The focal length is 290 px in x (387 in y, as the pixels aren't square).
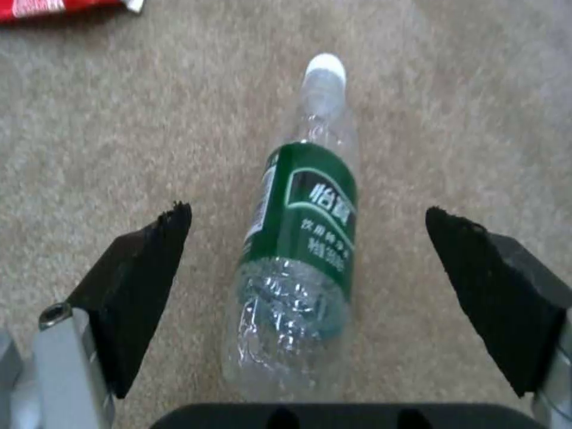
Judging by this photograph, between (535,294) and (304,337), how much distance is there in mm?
82

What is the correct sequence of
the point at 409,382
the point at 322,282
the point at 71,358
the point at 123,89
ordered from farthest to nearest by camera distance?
the point at 123,89
the point at 409,382
the point at 322,282
the point at 71,358

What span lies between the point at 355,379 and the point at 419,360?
0.046m

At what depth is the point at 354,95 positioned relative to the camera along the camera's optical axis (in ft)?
0.852

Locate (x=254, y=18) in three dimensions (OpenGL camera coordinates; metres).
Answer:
(-0.030, 0.139, -0.270)

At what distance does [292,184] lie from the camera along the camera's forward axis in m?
0.148

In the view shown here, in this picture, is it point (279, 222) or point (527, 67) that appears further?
point (527, 67)

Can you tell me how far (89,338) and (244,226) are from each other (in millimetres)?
132

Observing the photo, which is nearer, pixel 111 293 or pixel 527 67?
pixel 111 293

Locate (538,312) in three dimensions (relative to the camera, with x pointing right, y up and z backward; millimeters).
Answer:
(67, -19, -76)

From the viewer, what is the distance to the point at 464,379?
0.188 m

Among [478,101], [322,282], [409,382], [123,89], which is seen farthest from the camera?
[478,101]

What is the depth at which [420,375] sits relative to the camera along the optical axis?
18.3 cm

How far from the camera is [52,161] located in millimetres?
186

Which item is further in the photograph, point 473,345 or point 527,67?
point 527,67

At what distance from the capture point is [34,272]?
0.532 feet

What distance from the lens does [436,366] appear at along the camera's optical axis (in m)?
0.188

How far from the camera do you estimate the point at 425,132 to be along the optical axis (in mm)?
260

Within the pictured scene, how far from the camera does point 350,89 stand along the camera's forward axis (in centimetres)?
26.1

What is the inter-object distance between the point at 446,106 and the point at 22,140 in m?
0.343

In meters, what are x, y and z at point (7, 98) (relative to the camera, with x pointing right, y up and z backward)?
(-0.189, 0.060, -0.195)

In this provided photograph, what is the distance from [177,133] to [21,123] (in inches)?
3.91

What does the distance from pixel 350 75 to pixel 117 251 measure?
0.775 ft
